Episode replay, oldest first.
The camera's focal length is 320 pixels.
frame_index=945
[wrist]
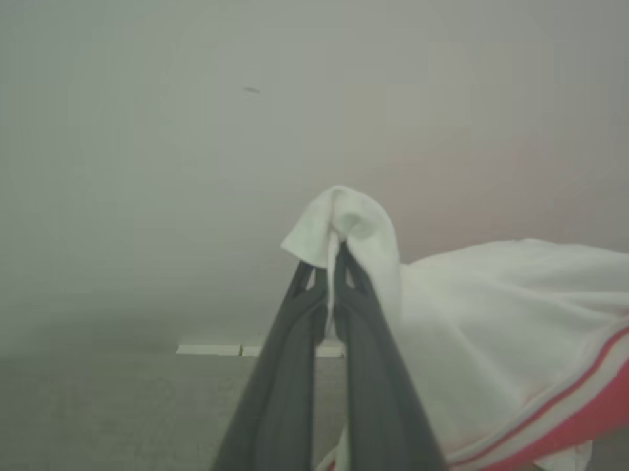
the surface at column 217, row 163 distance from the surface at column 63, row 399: 22.3cm
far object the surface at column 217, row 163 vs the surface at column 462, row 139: The surface at column 217, row 163
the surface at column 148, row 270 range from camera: 41.5cm
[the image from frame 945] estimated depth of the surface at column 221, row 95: 29.2cm
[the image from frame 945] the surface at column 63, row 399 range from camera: 23.1cm
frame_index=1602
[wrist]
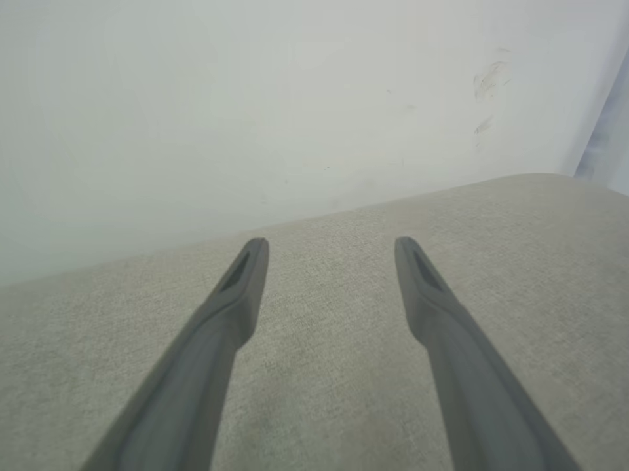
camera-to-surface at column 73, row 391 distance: 17.4cm
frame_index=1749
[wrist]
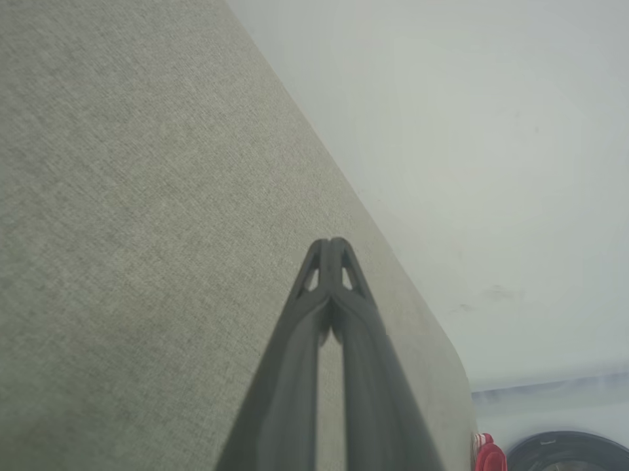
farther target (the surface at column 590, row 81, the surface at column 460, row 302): The surface at column 460, row 302
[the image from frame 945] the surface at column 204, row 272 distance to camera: 41.3cm
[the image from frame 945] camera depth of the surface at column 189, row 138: 31.9cm
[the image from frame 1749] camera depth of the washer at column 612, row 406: 89.6cm
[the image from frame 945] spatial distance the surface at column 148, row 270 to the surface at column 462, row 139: 38.7cm
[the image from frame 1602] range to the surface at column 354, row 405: 16.0cm
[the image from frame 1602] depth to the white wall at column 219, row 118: 42.3cm
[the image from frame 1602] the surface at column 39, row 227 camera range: 40.3cm
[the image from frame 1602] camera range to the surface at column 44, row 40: 32.1cm
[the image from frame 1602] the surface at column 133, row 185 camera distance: 42.2cm
